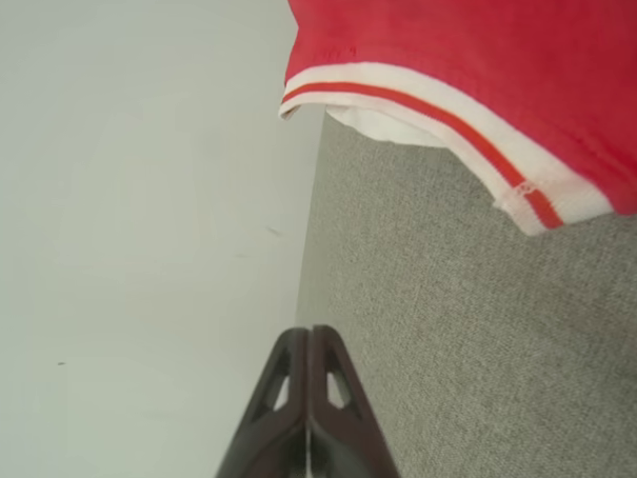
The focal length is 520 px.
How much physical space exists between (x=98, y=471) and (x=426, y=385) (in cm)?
53.4

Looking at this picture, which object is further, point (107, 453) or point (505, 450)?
point (107, 453)

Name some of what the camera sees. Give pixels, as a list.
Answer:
- red garment (518, 38)

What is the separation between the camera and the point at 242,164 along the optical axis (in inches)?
21.17

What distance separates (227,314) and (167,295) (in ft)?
0.218

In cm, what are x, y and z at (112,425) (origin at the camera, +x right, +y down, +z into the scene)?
(-23.5, 21.0, 56.6)

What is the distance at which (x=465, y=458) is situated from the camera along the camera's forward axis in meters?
0.157

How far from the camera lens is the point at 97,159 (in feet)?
1.687

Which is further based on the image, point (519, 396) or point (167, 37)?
point (167, 37)

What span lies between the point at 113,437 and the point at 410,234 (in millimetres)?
497

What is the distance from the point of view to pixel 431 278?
0.199 m

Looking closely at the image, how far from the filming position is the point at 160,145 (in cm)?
52.2

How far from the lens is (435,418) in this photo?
176mm

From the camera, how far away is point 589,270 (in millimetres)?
130

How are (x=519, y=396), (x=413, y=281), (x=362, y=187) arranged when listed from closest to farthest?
(x=519, y=396), (x=413, y=281), (x=362, y=187)

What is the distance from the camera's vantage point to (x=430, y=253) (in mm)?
204

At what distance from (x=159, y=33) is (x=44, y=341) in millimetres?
322

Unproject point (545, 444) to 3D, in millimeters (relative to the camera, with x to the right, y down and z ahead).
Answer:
(61, 54, 130)
